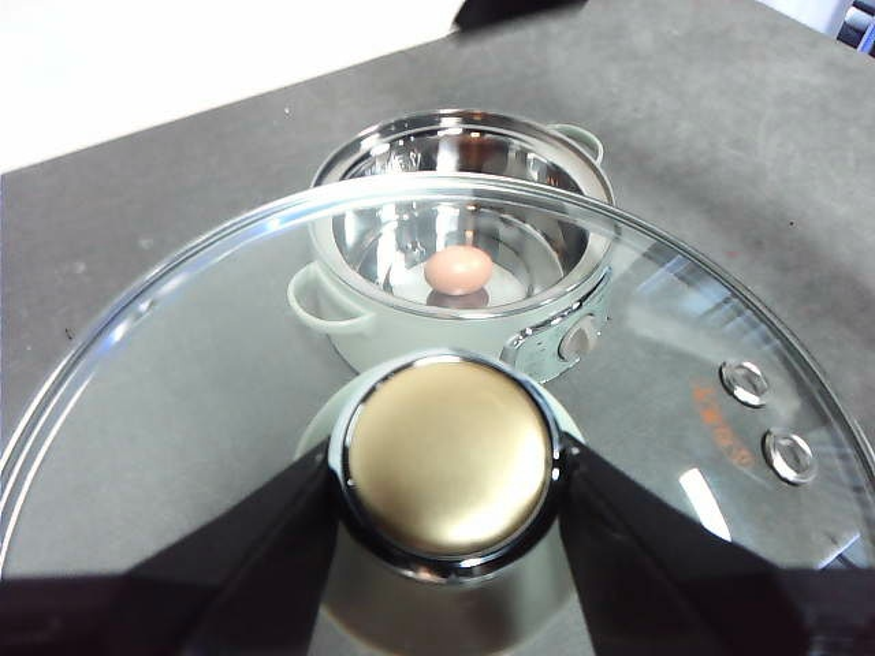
> Direction check: does moving the egg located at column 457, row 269 to the lid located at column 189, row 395 mean going left or right in the image?
Left
> Is the egg too wide to fit in a gripper that opens to 4 centimetres?
Yes
> Is the lid located up or down from the egg, as seen in the picture?
Down
